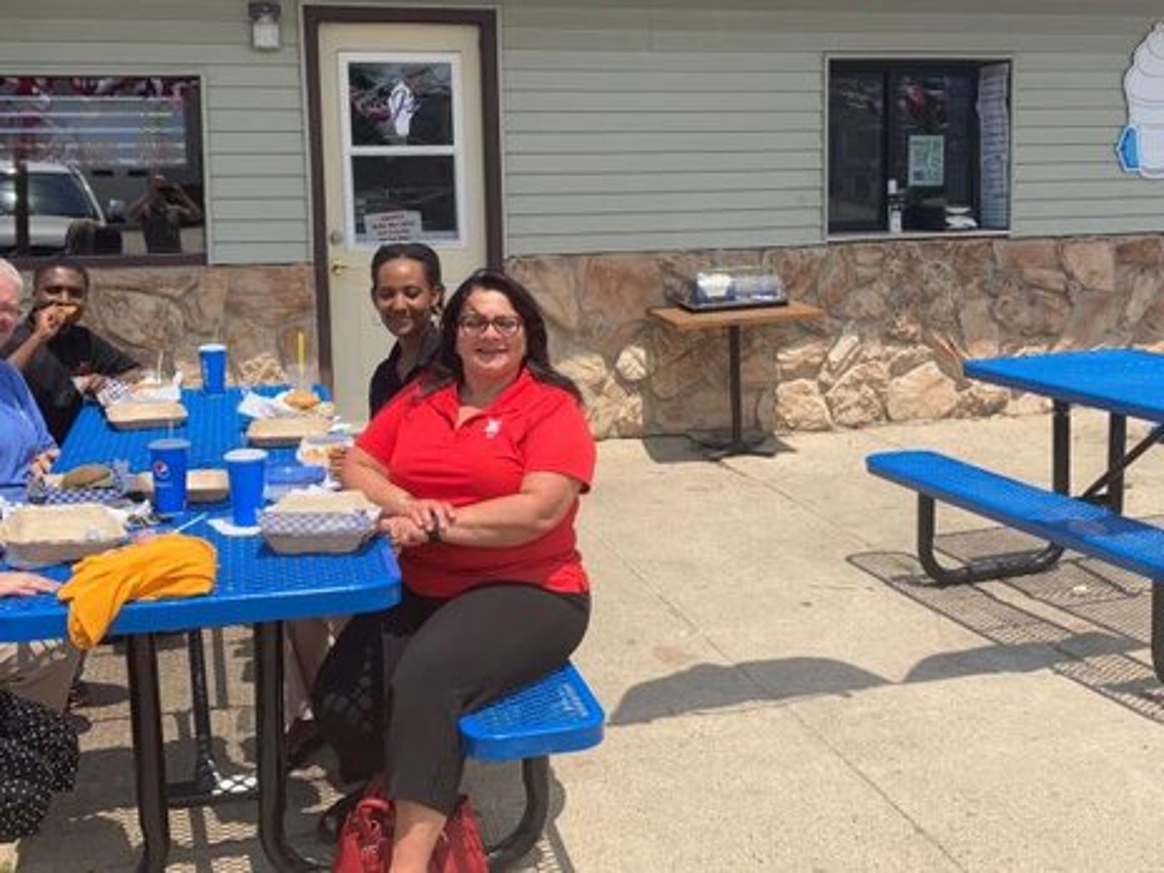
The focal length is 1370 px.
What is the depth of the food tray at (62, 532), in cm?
273.8
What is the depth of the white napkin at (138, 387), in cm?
465.6
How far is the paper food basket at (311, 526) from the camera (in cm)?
285.5
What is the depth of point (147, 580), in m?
2.576
